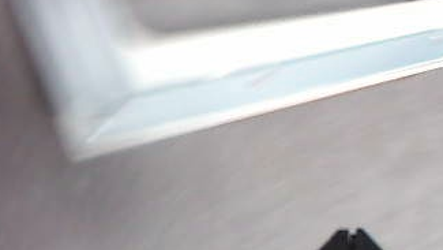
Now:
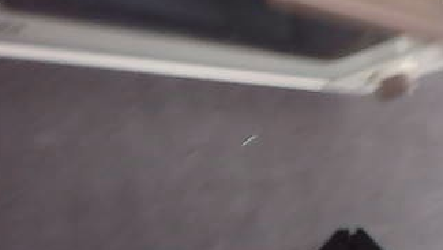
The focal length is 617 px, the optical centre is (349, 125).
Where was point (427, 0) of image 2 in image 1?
out of view
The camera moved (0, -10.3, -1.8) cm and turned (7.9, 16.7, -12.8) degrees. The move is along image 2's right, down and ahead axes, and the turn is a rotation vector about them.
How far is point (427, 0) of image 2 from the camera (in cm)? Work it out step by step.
In image 1: out of view, so can't triangulate
Depth by eye ~ 29.3 cm
